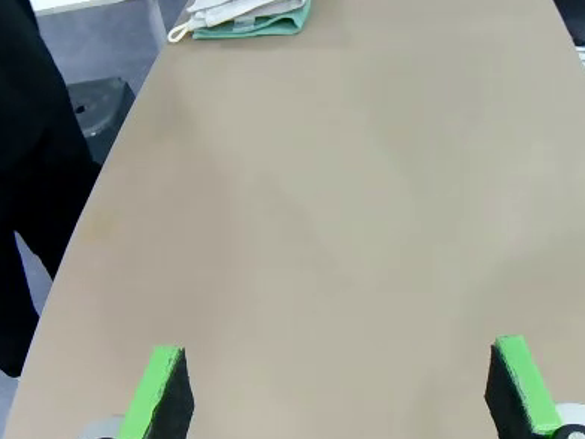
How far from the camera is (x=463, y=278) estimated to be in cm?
46.5

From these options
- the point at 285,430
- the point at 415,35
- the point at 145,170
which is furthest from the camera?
the point at 415,35

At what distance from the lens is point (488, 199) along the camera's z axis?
1.698 ft

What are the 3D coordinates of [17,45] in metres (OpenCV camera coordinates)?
(-0.317, -0.194, 0.542)

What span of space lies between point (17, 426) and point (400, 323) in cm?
35.5

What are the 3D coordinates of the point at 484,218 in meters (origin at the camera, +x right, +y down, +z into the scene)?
(0.185, 0.000, 0.503)

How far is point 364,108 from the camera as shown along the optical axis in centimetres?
62.3

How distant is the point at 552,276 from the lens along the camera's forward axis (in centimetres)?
45.2

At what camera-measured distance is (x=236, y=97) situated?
66.3cm

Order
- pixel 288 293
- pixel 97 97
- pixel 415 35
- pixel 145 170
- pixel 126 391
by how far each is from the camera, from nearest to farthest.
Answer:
pixel 126 391 < pixel 288 293 < pixel 145 170 < pixel 415 35 < pixel 97 97

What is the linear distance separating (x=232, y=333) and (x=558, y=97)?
1.563ft

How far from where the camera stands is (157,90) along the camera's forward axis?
0.697 meters

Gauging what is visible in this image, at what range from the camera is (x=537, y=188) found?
518 mm

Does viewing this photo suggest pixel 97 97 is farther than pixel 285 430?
Yes

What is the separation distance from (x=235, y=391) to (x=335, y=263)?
0.486 ft

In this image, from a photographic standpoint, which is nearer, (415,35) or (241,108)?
(241,108)

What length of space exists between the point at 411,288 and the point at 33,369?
1.170ft

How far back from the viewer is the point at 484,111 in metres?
0.598

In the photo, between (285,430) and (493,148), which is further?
(493,148)

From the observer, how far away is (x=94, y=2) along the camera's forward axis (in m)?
0.943

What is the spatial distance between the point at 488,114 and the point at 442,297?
0.841ft

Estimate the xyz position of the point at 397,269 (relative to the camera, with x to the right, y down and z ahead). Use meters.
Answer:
(0.094, 0.045, 0.480)

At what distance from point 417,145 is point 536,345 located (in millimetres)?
256
